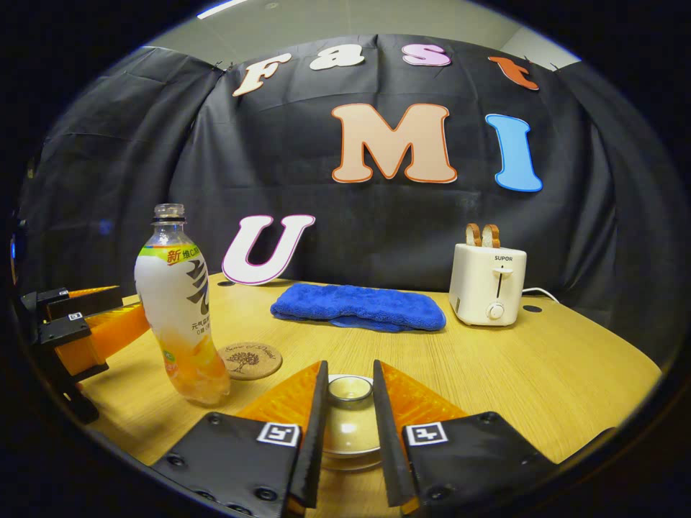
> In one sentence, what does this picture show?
It shows a robot gripper's view of a wooden table with a bottle, a towel and a toaster in front of a black curtain decorated with letters.
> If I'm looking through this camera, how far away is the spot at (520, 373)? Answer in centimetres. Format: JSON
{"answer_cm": 20.4}
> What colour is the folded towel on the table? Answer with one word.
Blue
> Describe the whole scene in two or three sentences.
A wooden table holds a drink bottle, a round coaster, a folded towel and a toaster with bread in it, with a black curtain hung behind. Large decorative letters are fixed to the curtain, and another letter stands on the table. Gripper fingers reach in from the bottom of the view around a round object, and another gripper is partly visible at the left.
